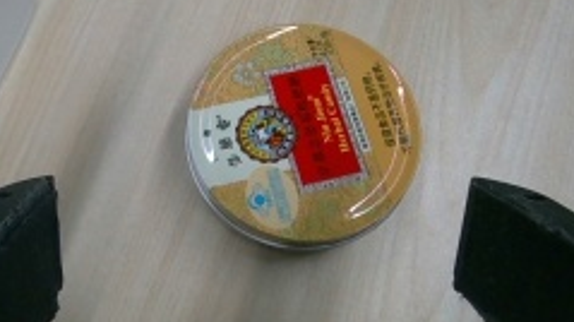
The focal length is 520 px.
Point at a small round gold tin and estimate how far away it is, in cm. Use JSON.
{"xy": [306, 135], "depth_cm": 15.4}
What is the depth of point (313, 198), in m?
0.148
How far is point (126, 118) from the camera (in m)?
0.182
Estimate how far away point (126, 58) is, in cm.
18.9
